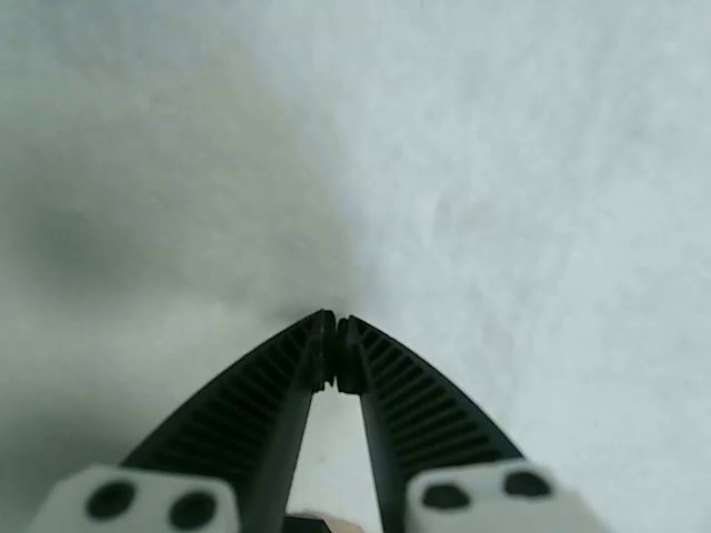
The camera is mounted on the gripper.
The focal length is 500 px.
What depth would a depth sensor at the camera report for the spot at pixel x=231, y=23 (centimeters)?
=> 10.7 cm
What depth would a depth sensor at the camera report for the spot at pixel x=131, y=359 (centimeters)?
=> 14.3 cm
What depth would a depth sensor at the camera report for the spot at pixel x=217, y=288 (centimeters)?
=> 13.3 cm
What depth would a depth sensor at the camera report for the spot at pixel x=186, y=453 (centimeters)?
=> 8.3 cm
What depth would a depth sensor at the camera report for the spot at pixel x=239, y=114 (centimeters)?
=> 11.5 cm
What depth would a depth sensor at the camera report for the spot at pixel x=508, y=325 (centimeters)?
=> 14.2 cm
